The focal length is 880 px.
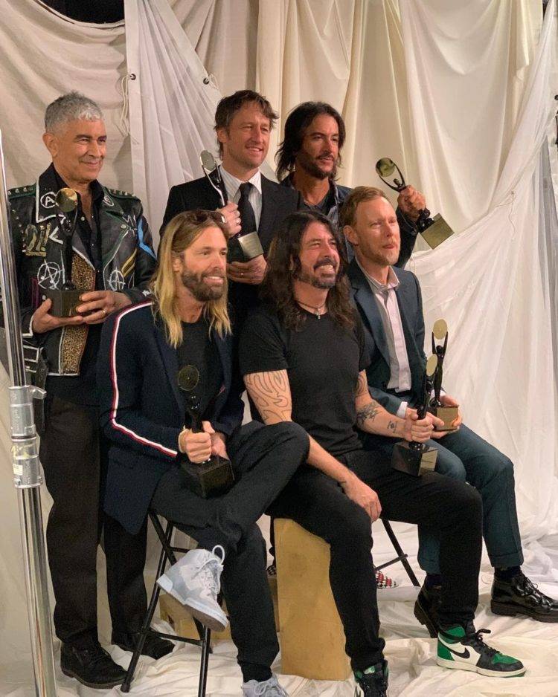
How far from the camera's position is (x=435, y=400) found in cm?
267

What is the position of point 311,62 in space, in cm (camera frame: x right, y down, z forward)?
(13, -118, 360)

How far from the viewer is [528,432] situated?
153 inches

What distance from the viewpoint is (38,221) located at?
2.48 metres

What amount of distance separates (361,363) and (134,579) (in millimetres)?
935

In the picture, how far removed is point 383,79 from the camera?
379cm

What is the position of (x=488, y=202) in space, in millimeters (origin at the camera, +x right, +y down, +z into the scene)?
(944, -659, 3955)

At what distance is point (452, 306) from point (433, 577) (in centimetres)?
140

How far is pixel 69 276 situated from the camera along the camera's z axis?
2.48 m

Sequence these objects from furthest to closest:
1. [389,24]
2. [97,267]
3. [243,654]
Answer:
[389,24], [97,267], [243,654]

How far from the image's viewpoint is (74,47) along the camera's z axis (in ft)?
9.91

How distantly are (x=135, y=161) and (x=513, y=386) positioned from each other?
1978 millimetres

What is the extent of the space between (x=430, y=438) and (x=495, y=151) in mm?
1830

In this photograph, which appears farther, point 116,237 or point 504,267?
point 504,267

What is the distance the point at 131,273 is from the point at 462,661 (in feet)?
4.83

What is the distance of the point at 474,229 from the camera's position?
3785mm

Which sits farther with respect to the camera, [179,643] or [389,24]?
[389,24]

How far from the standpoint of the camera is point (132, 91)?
3.09m

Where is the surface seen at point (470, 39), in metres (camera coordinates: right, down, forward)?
(0.85, -1.37, 3.90)

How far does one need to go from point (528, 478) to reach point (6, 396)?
2.30 m

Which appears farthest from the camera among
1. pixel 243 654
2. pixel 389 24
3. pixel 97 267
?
pixel 389 24

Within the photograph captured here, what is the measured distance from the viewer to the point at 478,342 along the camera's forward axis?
3785 mm
